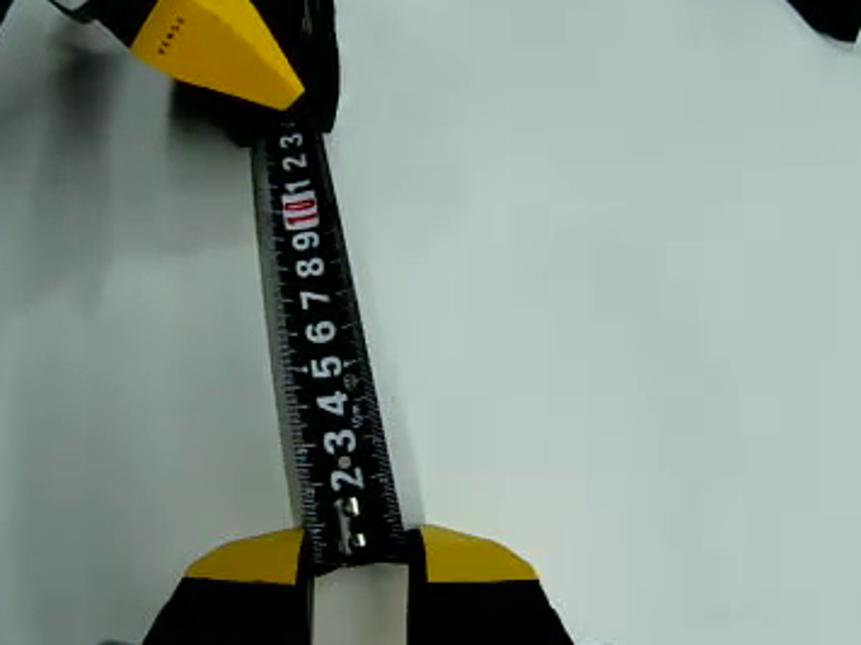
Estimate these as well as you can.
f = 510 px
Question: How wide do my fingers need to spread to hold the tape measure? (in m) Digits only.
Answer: 0.022

